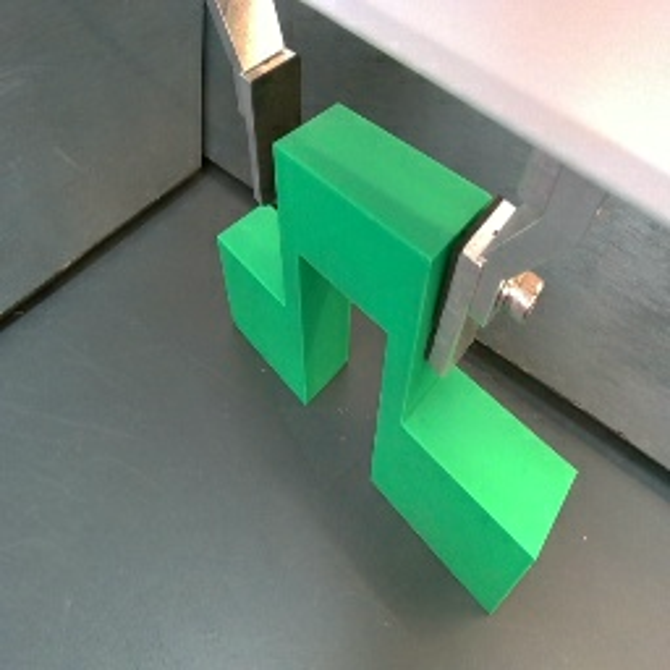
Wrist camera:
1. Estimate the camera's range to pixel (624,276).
182 mm
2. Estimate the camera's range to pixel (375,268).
130 mm
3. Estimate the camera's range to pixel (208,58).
297 mm
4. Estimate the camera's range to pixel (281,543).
168 mm
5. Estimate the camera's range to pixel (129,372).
212 mm
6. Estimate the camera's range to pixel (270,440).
192 mm
